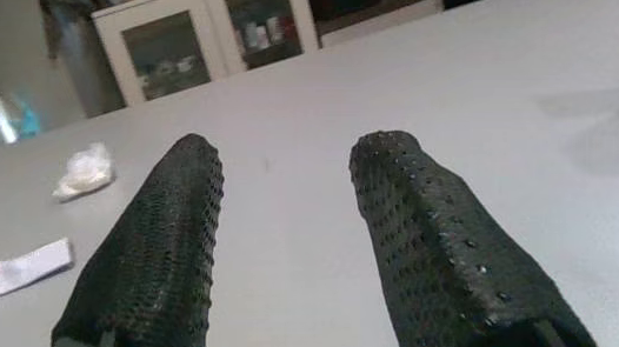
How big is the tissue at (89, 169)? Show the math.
Physical span ≈ 6.5 cm
Opposite edges: (54, 189), (111, 158)
Apparent span = √((111 - 54)² + (189 - 158)²) = 65 px
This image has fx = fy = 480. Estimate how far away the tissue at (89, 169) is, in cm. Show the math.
Depth = focal length × physical span / apparent span = 480 × 6.5 / 65 = 48.0 cm
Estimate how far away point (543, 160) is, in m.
0.33
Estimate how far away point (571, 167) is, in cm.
30.9
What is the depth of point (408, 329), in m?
0.07
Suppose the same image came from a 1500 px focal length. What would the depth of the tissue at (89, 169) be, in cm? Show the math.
Depth = focal length × physical span / apparent span = 1500 × 6.5 / 65 = 150.0 cm
